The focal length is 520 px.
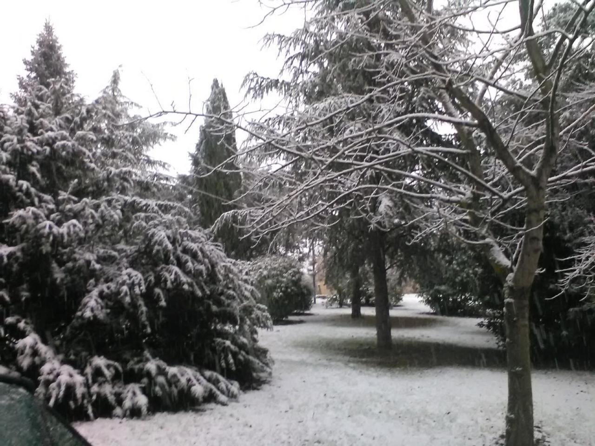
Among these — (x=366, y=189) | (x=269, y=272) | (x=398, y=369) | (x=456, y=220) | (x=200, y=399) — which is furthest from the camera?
(x=269, y=272)

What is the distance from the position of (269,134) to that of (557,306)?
268 inches

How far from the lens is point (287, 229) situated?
9406 mm

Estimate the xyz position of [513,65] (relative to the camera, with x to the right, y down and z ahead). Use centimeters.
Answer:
(296, -215, 706)

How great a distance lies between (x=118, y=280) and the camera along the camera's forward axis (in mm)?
6160

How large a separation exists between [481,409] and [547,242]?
384cm

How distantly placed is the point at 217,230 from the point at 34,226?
12.8 ft

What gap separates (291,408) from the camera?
6.52m

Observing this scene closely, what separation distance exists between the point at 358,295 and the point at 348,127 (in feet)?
39.9

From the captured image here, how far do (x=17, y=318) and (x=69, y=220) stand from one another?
1.22 meters

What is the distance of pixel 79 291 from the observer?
20.8ft

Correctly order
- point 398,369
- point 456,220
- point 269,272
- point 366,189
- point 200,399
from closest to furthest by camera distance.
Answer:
1. point 456,220
2. point 200,399
3. point 366,189
4. point 398,369
5. point 269,272

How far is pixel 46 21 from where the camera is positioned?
7195 mm

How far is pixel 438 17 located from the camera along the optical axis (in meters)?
4.87

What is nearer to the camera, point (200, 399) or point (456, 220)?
point (456, 220)

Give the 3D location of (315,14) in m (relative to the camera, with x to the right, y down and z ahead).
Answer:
(0.30, -3.42, 8.46)

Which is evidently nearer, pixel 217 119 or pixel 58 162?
pixel 217 119

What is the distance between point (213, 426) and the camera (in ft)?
18.5

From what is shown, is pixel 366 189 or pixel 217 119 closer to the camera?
pixel 217 119

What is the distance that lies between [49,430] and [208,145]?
352 inches

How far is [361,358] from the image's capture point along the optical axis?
1041 centimetres

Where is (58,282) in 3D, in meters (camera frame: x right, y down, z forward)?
(-2.79, 0.70, 6.01)

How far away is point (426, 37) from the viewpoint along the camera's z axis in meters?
5.48
